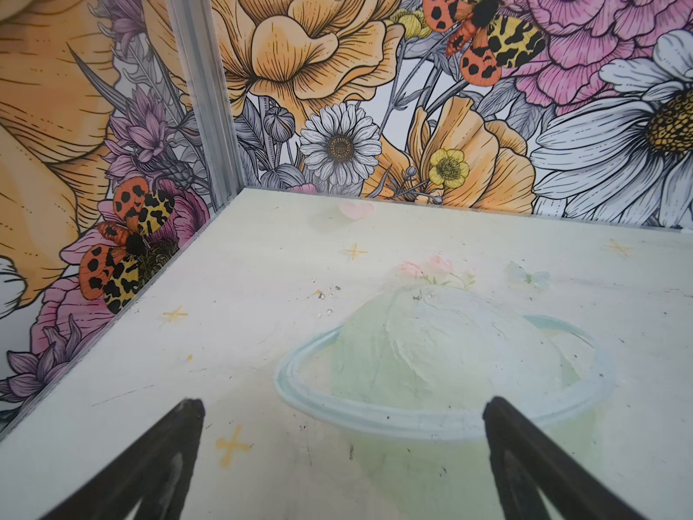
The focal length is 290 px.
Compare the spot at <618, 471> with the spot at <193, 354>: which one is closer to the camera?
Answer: The spot at <618, 471>
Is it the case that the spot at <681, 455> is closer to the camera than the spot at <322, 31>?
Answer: Yep
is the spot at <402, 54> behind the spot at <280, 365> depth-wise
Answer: Yep
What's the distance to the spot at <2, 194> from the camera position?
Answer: 22.2 centimetres
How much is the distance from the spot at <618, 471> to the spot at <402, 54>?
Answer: 42.4 centimetres
